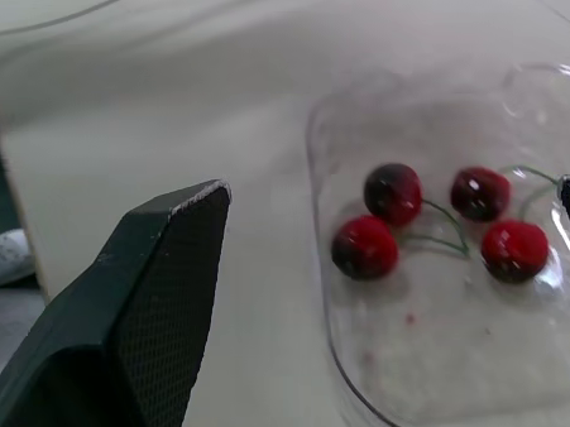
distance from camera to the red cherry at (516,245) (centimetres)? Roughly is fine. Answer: 23 centimetres.
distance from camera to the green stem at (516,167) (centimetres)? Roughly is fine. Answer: 28 centimetres.
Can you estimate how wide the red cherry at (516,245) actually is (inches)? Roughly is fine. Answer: 1 inch.
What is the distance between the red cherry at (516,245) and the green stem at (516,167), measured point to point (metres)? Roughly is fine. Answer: 0.07 metres.
